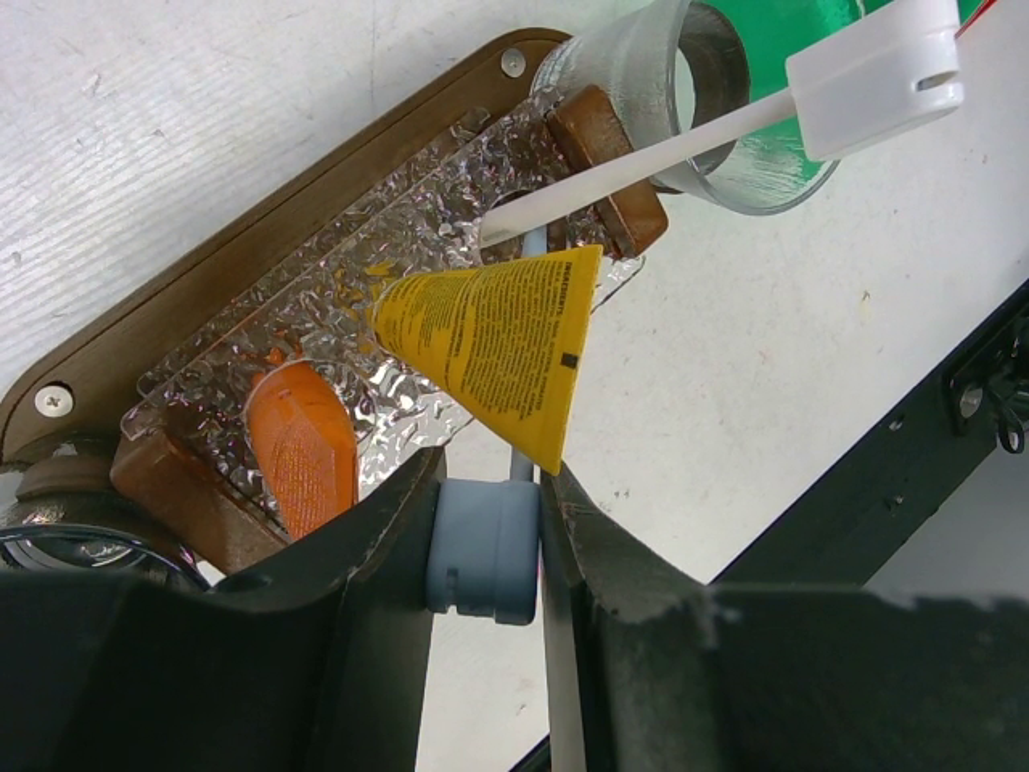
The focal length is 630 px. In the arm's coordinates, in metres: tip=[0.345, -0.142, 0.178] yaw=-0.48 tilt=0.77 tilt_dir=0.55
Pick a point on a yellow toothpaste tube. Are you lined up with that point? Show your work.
Yellow toothpaste tube: pixel (499, 346)
Where the gripper would land, going straight down: (402, 395)
Offset right in the image ≈ 0.004 m
Offset up in the image ≈ 0.027 m
Image right, in the arm's axes = (cos(yaw), sin(yaw)) = (cos(-0.48), sin(-0.48)) = (0.887, -0.462)
Image up, in the arm's axes = (-sin(yaw), cos(yaw)) = (0.462, 0.887)
Move = offset right × image right + offset up × image up = 0.004 × (0.887, -0.462) + 0.027 × (0.462, 0.887) = (0.016, 0.022) m
New position = tip + move = (0.345, -0.142) + (0.016, 0.022) = (0.361, -0.120) m
Length of the move = √(0.016² + 0.022²) = 0.027 m
Lined up (within 0.02 m)? 0.027 ≥ 0.02, so no
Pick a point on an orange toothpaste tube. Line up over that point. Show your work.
Orange toothpaste tube: pixel (301, 452)
Where the gripper would land, going straight down: (402, 395)
Offset right in the image ≈ -0.042 m
Offset up in the image ≈ 0.006 m (as if seen from straight overhead; perspective puts the point's pixel below the landing spot)
Image right, in the arm's axes = (cos(yaw), sin(yaw)) = (cos(-0.48), sin(-0.48)) = (0.887, -0.462)
Image up, in the arm's axes = (-sin(yaw), cos(yaw)) = (0.462, 0.887)
Move = offset right × image right + offset up × image up = -0.042 × (0.887, -0.462) + 0.006 × (0.462, 0.887) = (-0.034, 0.025) m
New position = tip + move = (0.345, -0.142) + (-0.034, 0.025) = (0.311, -0.117) m
Length of the move = √((-0.034)² + 0.025²) = 0.042 m
Lined up before the move (within 0.02 m)? 0.042 ≥ 0.02, so no
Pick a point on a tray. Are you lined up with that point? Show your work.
Tray: pixel (241, 274)
Where the gripper would land, going straight down: (402, 395)
Offset right in the image ≈ -0.044 m
Offset up in the image ≈ 0.037 m
Image right, in the arm's axes = (cos(yaw), sin(yaw)) = (cos(-0.48), sin(-0.48)) = (0.887, -0.462)
Image up, in the arm's axes = (-sin(yaw), cos(yaw)) = (0.462, 0.887)
Move = offset right × image right + offset up × image up = -0.044 × (0.887, -0.462) + 0.037 × (0.462, 0.887) = (-0.022, 0.053) m
New position = tip + move = (0.345, -0.142) + (-0.022, 0.053) = (0.323, -0.089) m
Length of the move = √((-0.022)² + 0.053²) = 0.057 m
Lined up (within 0.02 m)? 0.057 ≥ 0.02, so no
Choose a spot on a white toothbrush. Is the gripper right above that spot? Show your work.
White toothbrush: pixel (676, 145)
Where the gripper would land, going straight down: (402, 395)
Offset right in the image ≈ 0.068 m
Offset up in the image ≈ 0.077 m
Image right, in the arm's axes = (cos(yaw), sin(yaw)) = (cos(-0.48), sin(-0.48)) = (0.887, -0.462)
Image up, in the arm's axes = (-sin(yaw), cos(yaw)) = (0.462, 0.887)
Move = offset right × image right + offset up × image up = 0.068 × (0.887, -0.462) + 0.077 × (0.462, 0.887) = (0.096, 0.037) m
New position = tip + move = (0.345, -0.142) + (0.096, 0.037) = (0.441, -0.105) m
Length of the move = √(0.096² + 0.037²) = 0.103 m
Lined up (within 0.02 m)? 0.103 ≥ 0.02, so no
